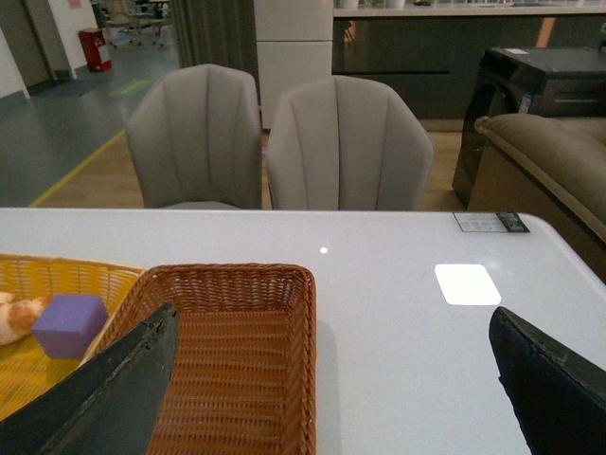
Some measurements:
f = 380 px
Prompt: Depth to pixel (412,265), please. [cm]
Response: Looks like 67.7 centimetres.

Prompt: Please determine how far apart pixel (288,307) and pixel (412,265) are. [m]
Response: Close to 0.262 metres.

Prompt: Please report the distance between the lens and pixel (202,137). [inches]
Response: 48.4 inches from the camera.

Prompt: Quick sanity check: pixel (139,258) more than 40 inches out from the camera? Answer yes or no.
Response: No.

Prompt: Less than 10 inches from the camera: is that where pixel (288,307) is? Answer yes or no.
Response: No.

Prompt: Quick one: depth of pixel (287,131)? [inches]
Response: It's roughly 39.8 inches from the lens.

